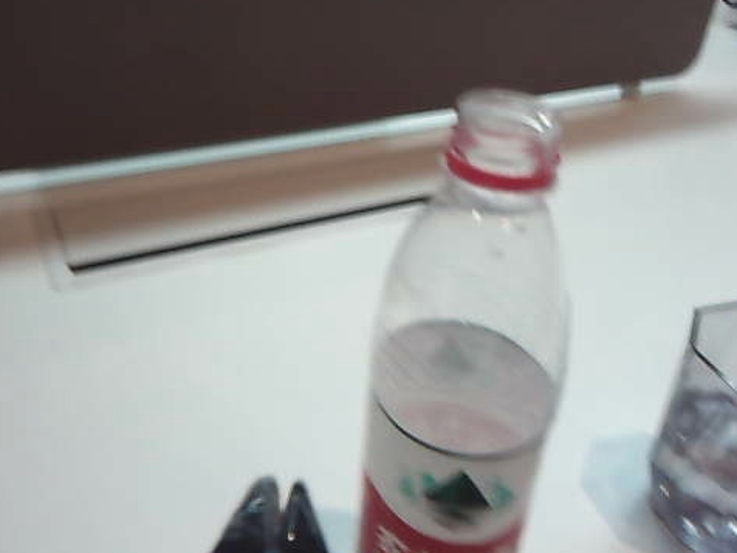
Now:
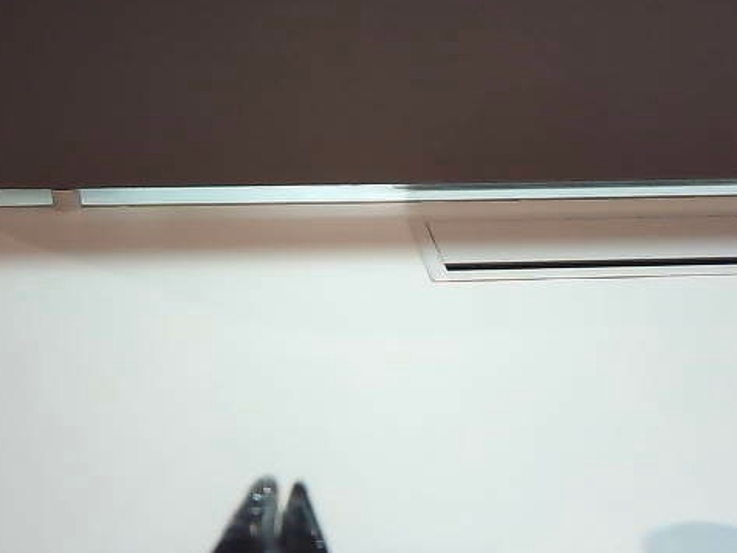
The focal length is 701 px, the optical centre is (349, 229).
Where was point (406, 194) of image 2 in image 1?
[40, 180]
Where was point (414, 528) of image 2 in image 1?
out of view
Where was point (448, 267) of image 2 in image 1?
[72, 268]
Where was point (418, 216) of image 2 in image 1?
[47, 207]
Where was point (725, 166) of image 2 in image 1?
[352, 116]
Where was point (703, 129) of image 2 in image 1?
[326, 84]
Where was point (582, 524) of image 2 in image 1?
[177, 546]
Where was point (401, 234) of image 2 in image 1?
[24, 234]
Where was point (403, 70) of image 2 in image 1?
out of view
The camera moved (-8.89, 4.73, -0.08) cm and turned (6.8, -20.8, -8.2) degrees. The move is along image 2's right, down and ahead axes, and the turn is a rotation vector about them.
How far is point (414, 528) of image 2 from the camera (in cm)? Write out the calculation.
Same point in image 1: out of view, so can't triangulate
Depth by eye ≈ 31.2 cm
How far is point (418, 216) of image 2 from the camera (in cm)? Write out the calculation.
Same point in image 1: (47, 207)
Lens distortion: small
Corrected for the turn = (47, 207) rotated by (-6.8, 20.8, 8.2) degrees = (318, 267)
Disparity in x = 318 − 418 = -100 px
Pixels from centre = 318 − 349 = -31 px
Depth = (focal length × move right − pixels from centre × move ahead) ÷ disparity = (701 × (-8.89) − (-31) × (-0.08)) ÷ (-100) = (-6231.89 − 2.48) ÷ (-100) = -6234.37 ÷ (-100) = 62.3 cm
